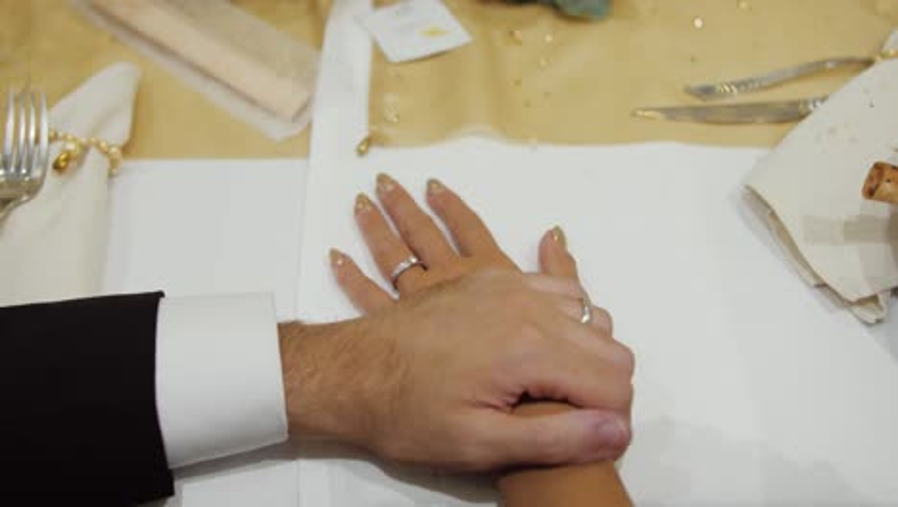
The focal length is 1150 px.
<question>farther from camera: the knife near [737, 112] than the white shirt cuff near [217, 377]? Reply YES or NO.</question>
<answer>YES</answer>
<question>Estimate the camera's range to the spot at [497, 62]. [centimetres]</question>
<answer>83.5 cm</answer>
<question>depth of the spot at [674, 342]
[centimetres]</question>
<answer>67.5 cm</answer>
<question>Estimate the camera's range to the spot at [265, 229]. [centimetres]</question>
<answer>72.2 cm</answer>
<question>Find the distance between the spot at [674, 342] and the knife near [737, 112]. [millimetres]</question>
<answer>199 mm</answer>
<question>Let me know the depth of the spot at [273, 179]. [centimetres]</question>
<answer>75.0 cm</answer>
